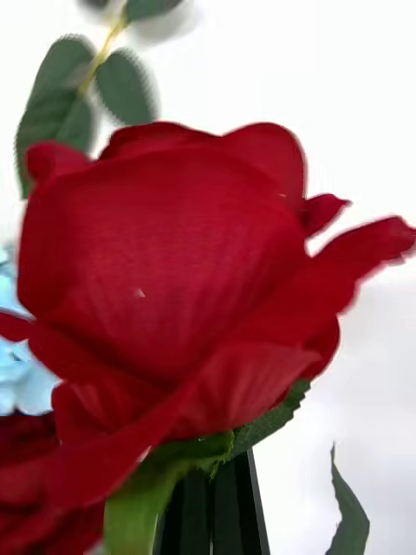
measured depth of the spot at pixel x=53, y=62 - 22 cm
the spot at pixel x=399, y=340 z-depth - 18 cm
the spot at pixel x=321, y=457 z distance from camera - 18 cm
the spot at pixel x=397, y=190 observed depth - 18 cm
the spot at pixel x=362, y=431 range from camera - 18 cm
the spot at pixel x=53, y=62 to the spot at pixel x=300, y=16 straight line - 15 cm
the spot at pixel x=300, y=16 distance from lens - 19 cm
